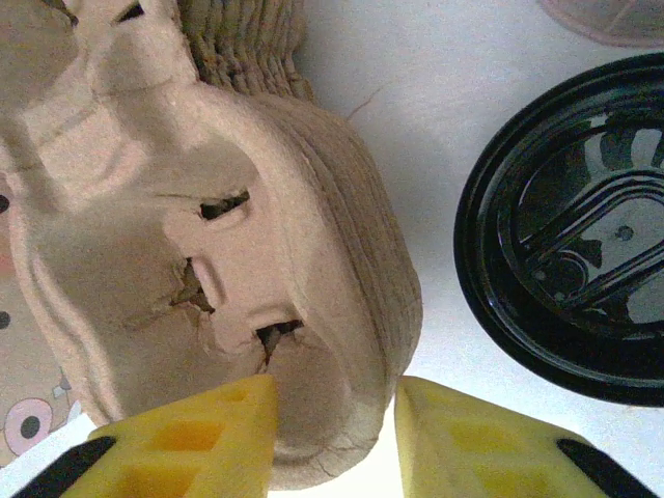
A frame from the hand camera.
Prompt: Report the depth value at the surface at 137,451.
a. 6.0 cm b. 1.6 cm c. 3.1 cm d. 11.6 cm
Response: a. 6.0 cm

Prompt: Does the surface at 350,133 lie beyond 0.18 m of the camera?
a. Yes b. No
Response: b. No

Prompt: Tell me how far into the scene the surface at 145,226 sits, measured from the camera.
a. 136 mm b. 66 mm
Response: a. 136 mm

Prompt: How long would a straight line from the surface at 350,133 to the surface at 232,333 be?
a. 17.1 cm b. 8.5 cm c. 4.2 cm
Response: b. 8.5 cm

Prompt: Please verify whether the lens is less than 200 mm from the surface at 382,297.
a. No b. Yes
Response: b. Yes

